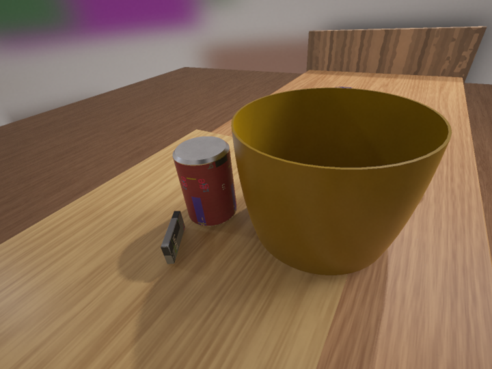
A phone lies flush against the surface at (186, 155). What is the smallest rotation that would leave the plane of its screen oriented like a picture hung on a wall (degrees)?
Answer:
Roughly 90 degrees.
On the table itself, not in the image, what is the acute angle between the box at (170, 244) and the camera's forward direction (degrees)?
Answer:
Roughly 4 degrees.
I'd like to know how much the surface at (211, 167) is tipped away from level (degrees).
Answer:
Roughly 90 degrees.
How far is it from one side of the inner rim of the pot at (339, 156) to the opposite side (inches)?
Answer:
Roughly 8 inches.
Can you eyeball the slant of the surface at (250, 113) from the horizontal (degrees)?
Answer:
Roughly 89 degrees.
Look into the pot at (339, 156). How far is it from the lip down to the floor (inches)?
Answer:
Roughly 6 inches.
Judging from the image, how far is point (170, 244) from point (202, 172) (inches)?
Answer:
Roughly 4 inches.
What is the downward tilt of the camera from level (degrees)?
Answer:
Roughly 36 degrees.
